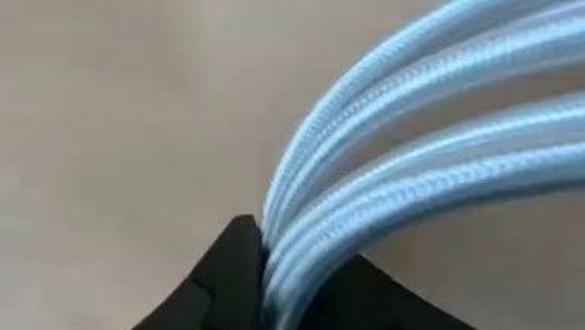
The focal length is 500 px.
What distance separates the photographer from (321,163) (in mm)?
103

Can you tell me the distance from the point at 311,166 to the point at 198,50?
0.147 ft

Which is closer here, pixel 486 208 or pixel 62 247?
pixel 486 208

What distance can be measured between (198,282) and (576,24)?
7.1cm

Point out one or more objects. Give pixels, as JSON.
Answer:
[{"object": "coiled white braided cable", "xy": [465, 161]}]

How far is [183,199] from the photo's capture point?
14.0cm

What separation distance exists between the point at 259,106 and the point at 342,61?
2.3 centimetres

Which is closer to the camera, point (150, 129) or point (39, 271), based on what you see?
point (150, 129)

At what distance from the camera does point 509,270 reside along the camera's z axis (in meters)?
0.112

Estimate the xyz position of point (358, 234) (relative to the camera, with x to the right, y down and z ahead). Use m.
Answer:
(0.011, 0.012, 0.087)

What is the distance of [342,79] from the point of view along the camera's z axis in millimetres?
107

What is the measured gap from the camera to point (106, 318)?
6.73 inches

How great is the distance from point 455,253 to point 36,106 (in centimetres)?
13.0

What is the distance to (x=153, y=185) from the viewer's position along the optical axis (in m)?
0.143

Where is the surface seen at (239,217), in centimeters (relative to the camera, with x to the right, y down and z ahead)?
(-1.1, 1.1, 10.3)

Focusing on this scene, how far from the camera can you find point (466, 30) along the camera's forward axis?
0.095 metres

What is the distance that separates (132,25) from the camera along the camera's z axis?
12.9 centimetres

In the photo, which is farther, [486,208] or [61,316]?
[61,316]
